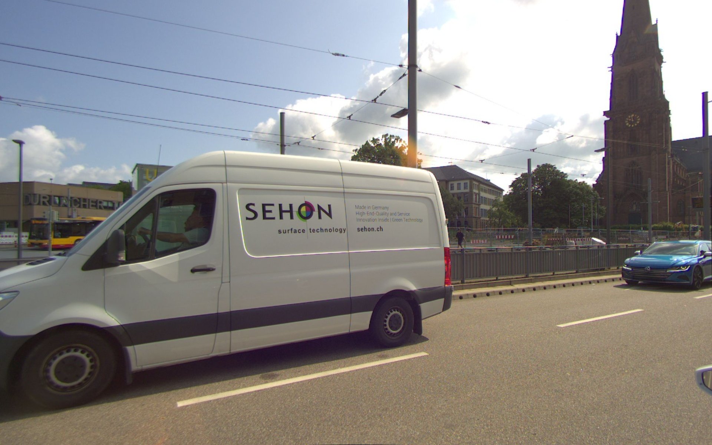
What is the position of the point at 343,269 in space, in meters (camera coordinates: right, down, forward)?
(-0.21, 0.56, 4.79)

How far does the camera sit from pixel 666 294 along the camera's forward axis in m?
9.53

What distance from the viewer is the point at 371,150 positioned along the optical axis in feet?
240

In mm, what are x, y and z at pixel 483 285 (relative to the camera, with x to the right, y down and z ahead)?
(2088, 974, 6141)

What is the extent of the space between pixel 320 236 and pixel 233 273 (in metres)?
1.25

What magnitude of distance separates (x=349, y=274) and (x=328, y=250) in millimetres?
421

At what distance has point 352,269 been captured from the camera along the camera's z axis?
485 centimetres

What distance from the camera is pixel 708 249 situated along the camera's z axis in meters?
12.0

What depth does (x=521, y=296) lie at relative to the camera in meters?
9.40

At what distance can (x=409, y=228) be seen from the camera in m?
5.45

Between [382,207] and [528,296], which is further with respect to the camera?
[528,296]

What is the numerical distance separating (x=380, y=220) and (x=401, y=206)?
0.43 meters

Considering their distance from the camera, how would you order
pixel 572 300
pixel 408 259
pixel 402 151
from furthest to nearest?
pixel 402 151
pixel 572 300
pixel 408 259

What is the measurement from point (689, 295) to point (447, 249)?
26.2ft

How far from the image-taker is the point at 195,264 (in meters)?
4.44

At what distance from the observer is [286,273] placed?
4.36 meters

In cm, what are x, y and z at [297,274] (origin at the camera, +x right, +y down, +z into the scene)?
(-74, 58, 445)

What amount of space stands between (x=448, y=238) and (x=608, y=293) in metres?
6.92

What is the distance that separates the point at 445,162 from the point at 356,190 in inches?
227

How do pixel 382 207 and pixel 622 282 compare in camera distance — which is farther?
pixel 622 282

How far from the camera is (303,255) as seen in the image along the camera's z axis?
14.9 ft

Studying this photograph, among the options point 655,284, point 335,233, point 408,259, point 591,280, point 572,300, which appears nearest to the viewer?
point 335,233
